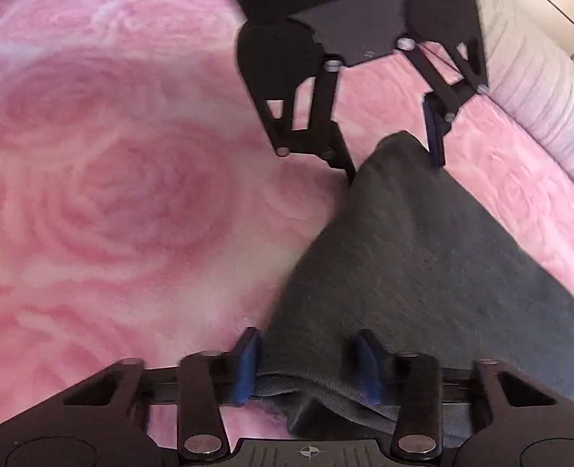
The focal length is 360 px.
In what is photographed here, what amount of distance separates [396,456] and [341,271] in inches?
4.71

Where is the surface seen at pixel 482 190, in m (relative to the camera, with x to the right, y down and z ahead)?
(0.192, -0.045, 0.321)

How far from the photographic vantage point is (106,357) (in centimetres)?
14.8

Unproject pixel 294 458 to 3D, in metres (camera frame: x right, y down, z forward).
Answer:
(0.001, 0.037, 0.052)

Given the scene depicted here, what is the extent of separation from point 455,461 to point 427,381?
31 millimetres

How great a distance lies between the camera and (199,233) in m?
0.201

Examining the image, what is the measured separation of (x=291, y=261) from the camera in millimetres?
208

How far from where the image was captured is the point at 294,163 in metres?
0.256

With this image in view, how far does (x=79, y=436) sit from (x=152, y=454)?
1.5cm

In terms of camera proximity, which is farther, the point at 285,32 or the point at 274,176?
the point at 274,176

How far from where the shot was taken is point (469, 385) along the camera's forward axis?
7.8 centimetres

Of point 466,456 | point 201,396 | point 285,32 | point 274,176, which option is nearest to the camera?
point 466,456

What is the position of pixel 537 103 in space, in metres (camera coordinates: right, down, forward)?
(0.360, -0.196, 0.414)

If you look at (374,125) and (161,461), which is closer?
(161,461)

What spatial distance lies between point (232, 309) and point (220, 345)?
0.020m

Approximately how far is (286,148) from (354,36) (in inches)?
3.24

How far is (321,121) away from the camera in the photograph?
207 mm

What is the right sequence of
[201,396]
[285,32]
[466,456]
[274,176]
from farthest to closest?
[274,176] > [285,32] > [201,396] > [466,456]

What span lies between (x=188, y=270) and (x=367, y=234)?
0.314 ft

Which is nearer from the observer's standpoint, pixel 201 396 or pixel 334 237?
pixel 201 396

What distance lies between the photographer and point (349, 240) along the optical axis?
18.2 cm

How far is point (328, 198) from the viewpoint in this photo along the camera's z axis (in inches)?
9.70

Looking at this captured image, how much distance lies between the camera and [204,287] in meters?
0.184
